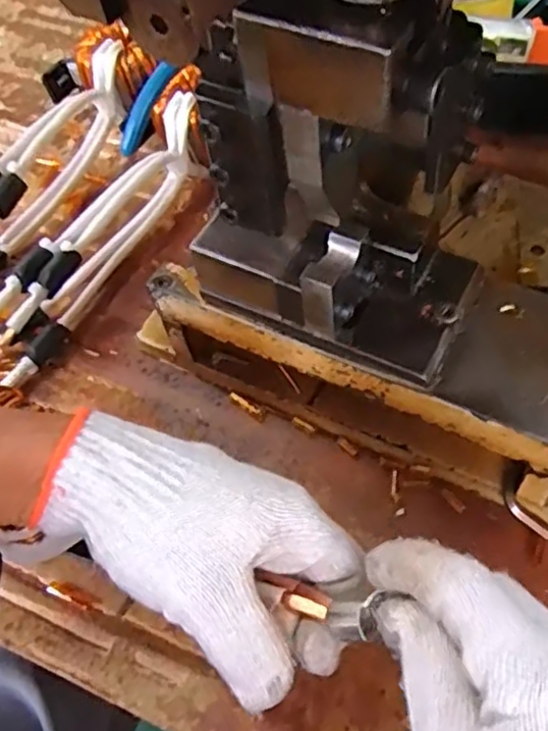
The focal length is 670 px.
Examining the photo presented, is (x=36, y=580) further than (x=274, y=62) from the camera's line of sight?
Yes

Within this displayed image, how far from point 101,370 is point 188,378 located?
0.200ft

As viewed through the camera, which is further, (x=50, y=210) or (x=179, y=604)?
(x=50, y=210)

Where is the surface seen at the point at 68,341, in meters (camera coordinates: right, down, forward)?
(-0.142, -0.017, 0.480)

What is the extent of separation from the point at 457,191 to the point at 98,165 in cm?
29.2

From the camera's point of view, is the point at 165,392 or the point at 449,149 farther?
the point at 165,392

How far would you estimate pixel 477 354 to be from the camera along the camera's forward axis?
1.091 feet

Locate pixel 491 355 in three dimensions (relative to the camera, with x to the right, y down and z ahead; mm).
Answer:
(111, -5, 332)

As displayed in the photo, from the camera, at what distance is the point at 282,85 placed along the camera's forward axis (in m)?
0.228

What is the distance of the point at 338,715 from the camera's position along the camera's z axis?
0.325 metres

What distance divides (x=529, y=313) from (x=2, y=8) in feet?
2.118

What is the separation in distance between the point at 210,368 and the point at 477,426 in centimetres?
18.5

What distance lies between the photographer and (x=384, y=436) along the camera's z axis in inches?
15.30

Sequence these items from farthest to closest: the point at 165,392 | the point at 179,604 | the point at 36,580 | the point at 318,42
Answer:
the point at 165,392 → the point at 36,580 → the point at 179,604 → the point at 318,42

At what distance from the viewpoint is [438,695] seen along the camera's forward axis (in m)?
0.225

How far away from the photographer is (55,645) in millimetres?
361

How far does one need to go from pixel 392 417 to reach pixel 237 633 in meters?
0.167

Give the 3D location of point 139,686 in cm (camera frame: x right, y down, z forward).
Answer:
(-6.8, 16.4, 34.4)

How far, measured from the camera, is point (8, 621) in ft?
1.205

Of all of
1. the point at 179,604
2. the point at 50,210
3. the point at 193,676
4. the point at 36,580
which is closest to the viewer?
the point at 179,604

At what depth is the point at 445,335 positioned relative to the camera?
329 millimetres

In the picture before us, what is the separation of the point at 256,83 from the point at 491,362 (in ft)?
0.587

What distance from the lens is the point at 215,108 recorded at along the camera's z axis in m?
0.242
